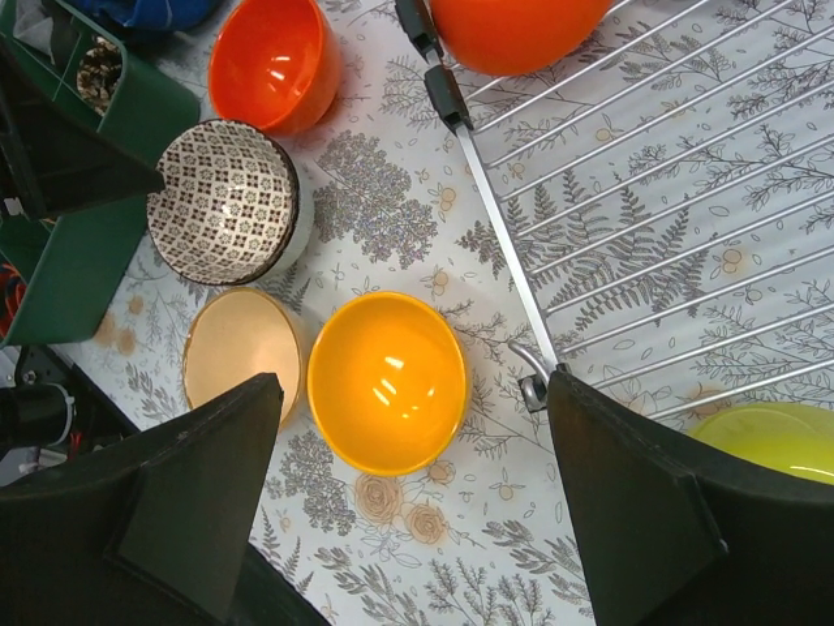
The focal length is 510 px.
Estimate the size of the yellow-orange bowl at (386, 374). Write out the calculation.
Actual size ≈ 11.0 cm
Edge pixels: (388, 292), (388, 475)
Size in pixels = 475 - 292 = 183 px
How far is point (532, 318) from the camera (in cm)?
26.3
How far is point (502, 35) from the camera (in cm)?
27.3
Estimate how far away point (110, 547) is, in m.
0.068
